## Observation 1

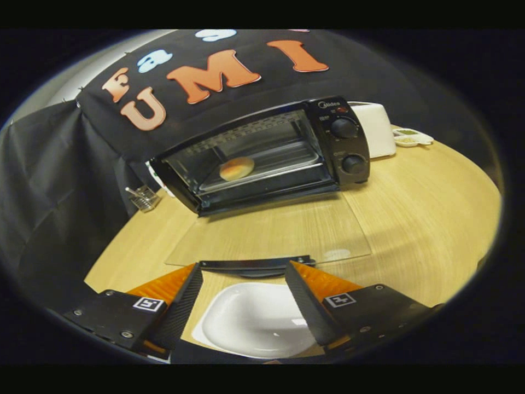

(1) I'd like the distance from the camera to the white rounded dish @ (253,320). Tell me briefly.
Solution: The depth is 160 millimetres.
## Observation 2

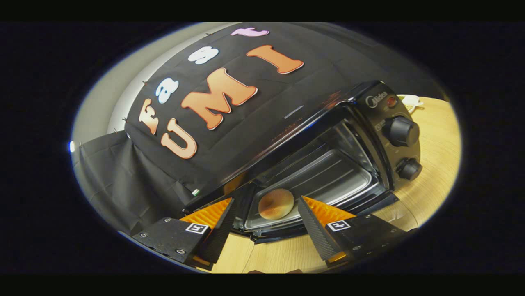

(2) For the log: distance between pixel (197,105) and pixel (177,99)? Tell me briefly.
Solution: It comes to 183 millimetres.
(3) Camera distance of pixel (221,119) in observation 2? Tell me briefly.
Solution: Estimated at 756 millimetres.
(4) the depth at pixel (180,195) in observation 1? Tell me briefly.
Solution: Looks like 350 millimetres.
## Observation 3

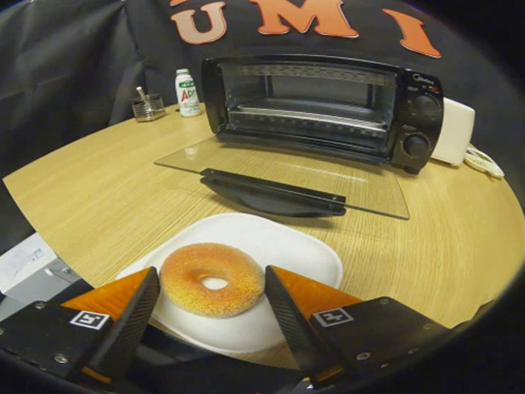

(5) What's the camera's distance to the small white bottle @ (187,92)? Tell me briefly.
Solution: The small white bottle @ (187,92) sits about 679 millimetres away.
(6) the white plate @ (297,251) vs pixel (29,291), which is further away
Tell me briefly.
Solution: Pixel (29,291) lies farther out.
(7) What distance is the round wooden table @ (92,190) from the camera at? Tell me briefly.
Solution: I'd estimate 299 millimetres.
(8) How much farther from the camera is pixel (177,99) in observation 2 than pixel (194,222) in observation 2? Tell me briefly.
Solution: 608 millimetres, approximately.
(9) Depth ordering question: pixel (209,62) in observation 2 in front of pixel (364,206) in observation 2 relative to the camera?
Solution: no
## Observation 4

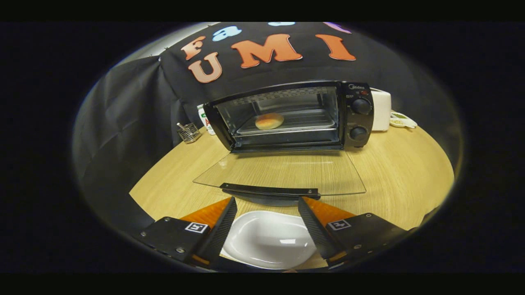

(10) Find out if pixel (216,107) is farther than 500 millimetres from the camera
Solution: no
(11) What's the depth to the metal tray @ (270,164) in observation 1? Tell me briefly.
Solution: Maybe 330 millimetres.
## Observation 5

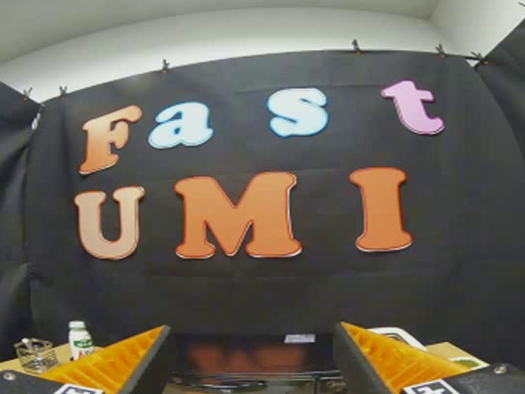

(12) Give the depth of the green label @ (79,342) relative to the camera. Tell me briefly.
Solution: 619 millimetres from the camera.
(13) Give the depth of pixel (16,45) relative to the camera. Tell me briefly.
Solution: Approximately 1721 millimetres.
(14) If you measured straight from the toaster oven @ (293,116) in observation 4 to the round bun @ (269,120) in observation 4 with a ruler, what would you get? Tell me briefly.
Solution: About 75 millimetres.
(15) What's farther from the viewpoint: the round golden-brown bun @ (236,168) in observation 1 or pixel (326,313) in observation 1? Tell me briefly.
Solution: The round golden-brown bun @ (236,168) in observation 1 is the more distant one.
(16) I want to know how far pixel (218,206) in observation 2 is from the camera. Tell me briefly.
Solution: The camera is 122 millimetres from pixel (218,206) in observation 2.
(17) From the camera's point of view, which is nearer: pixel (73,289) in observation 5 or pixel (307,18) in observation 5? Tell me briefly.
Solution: Pixel (73,289) in observation 5 is in front.
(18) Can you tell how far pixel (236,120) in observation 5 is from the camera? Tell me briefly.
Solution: 1099 millimetres from the camera.
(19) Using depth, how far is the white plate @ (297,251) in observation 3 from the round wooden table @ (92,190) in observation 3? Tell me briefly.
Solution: Around 328 millimetres.
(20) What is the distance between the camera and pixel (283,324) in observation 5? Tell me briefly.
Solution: Estimated at 909 millimetres.
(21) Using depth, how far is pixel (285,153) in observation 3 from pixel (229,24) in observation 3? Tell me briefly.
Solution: Around 887 millimetres, point to point.
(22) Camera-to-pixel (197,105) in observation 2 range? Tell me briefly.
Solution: That's 715 millimetres.
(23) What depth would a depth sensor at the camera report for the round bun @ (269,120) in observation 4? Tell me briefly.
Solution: I'd estimate 317 millimetres.
